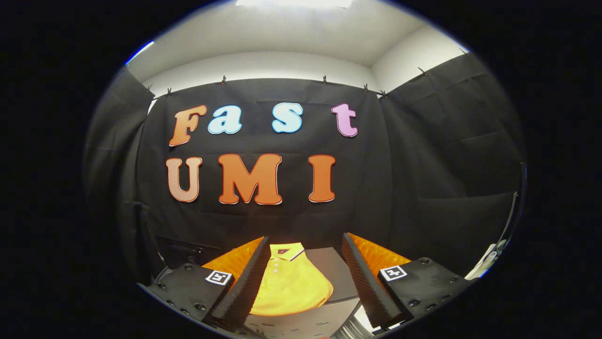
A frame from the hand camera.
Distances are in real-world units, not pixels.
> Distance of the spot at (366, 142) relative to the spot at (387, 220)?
71.9 centimeters.
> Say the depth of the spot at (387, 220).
105.8 centimeters.
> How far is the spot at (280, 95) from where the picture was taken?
101.0 centimeters.
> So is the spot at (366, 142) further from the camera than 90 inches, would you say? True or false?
False.
